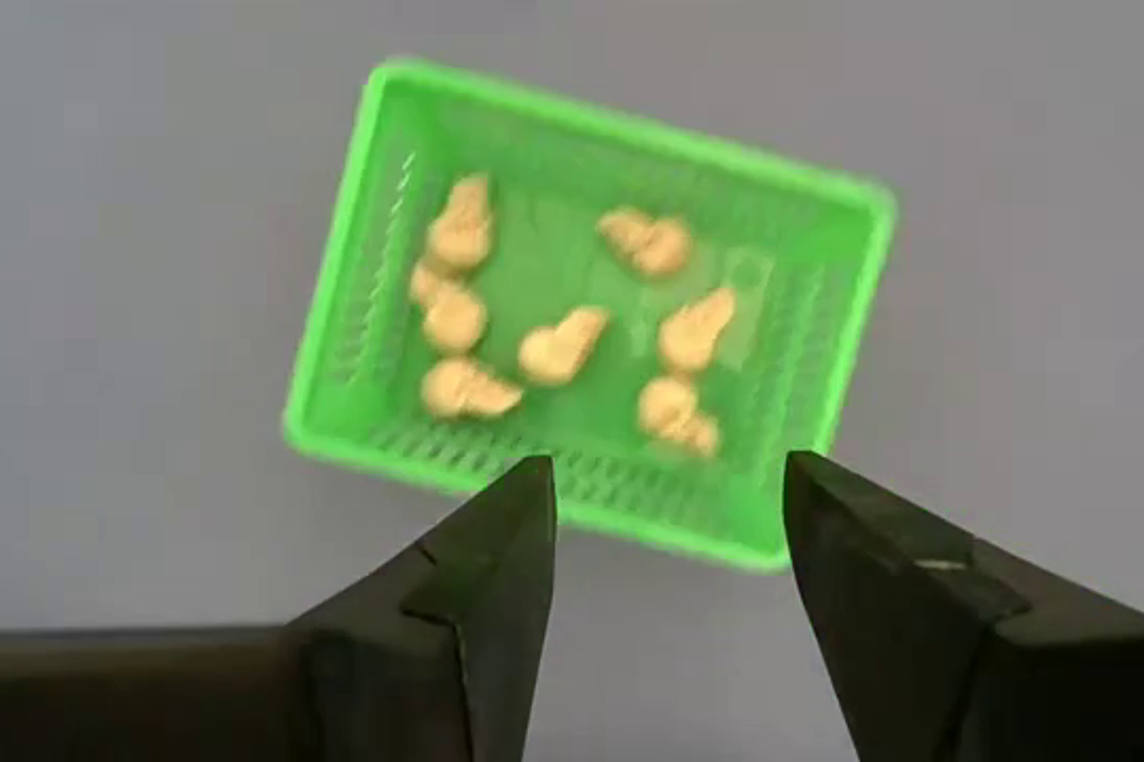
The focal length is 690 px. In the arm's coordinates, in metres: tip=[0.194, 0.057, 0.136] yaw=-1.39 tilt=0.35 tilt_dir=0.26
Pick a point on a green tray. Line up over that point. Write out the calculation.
Green tray: pixel (587, 318)
Spot straight below the gripper: (639, 431)
Offset right in the picture: about -0.017 m
Offset up in the picture: about 0.039 m
Picture right, in the arm's axes = (cos(yaw), sin(yaw)) = (cos(-1.39), sin(-1.39)) = (0.180, -0.984)
Picture up, in the arm's axes = (-sin(yaw), cos(yaw)) = (0.984, 0.180)
Move = offset right * picture right + offset up * picture up = -0.017 * (0.180, -0.984) + 0.039 * (0.984, 0.180) = (0.035, 0.024) m
New position = tip + move = (0.194, 0.057) + (0.035, 0.024) = (0.229, 0.081) m
Length of the move = sqrt(0.035^2 + 0.024^2) = 0.042 m
Lined up before the move (within 0.02 m)? 0.042 >= 0.02, so no
